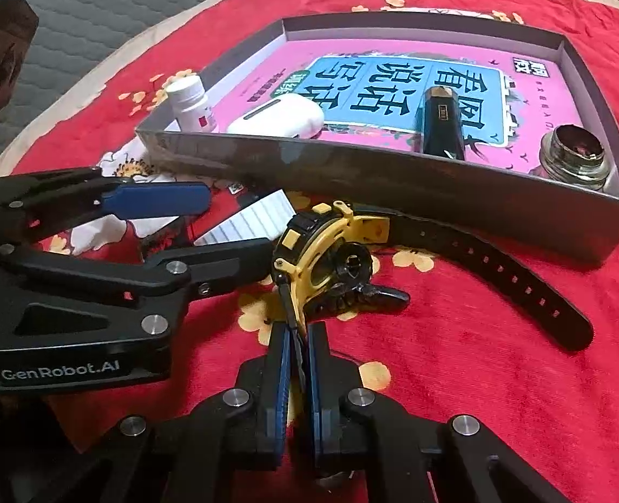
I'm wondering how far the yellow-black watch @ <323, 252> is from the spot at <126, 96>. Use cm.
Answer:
35.7 centimetres
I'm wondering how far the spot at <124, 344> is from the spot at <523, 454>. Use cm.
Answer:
13.0 centimetres
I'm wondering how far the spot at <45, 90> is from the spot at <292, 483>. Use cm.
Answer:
79.6 centimetres
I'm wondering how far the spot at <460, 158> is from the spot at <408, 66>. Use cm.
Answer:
14.6 centimetres
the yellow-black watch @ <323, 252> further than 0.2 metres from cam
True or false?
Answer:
False
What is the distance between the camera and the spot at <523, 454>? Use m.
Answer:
0.082 metres
